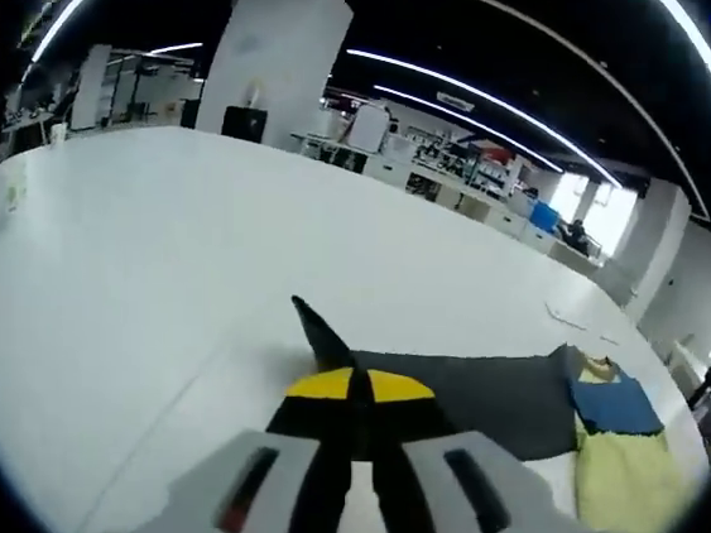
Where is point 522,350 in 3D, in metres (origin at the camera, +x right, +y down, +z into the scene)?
(0.207, 0.106, 0.273)

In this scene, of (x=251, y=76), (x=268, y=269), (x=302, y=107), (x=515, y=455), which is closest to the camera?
(x=515, y=455)

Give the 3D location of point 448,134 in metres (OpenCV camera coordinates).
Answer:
(2.258, -3.167, 5.583)

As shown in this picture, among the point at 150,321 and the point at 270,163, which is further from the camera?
the point at 270,163

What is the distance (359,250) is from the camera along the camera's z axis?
37.4cm

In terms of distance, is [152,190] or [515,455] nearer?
[515,455]

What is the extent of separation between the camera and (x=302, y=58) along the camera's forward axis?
1960mm

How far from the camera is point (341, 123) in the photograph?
7.182 ft

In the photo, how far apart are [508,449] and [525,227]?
2.464 m

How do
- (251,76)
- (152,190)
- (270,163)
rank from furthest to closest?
(251,76) → (270,163) → (152,190)

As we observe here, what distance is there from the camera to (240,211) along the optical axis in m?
0.366

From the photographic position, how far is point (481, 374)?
22.0 cm

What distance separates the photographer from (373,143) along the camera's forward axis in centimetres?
211.1

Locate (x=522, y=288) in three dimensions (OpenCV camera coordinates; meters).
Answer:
(0.334, 0.047, 0.459)

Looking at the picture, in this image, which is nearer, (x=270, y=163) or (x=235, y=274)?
(x=235, y=274)

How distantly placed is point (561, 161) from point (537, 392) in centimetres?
729.9

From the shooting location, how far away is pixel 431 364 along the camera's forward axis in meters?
0.219

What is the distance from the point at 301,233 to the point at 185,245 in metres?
0.163

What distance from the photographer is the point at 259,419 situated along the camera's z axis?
132 mm

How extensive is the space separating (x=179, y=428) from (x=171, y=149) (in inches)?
30.97

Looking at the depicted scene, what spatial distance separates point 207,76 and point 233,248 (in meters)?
2.860

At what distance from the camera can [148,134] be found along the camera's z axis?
0.734 meters

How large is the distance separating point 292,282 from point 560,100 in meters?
4.684
